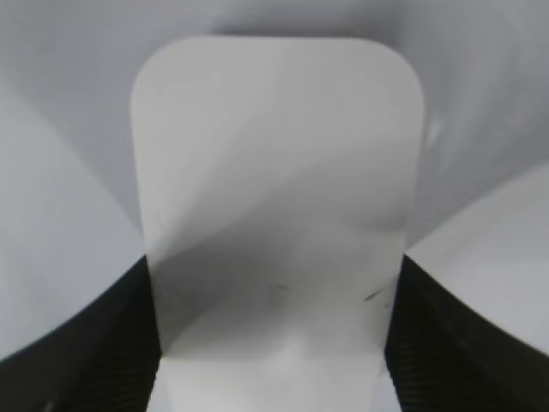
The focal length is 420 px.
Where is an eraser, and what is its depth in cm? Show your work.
Location: (274, 171)
Edges: (142, 224), (405, 224)
Size in pixels = 405 - 142 = 263 px
Real size ≈ 5.9 cm
Depth = focal length × real size / size in pixels = 420 × 5.9 / 263 = 9.4 cm
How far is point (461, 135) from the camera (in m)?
0.11
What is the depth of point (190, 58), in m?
0.08
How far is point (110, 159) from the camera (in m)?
0.12
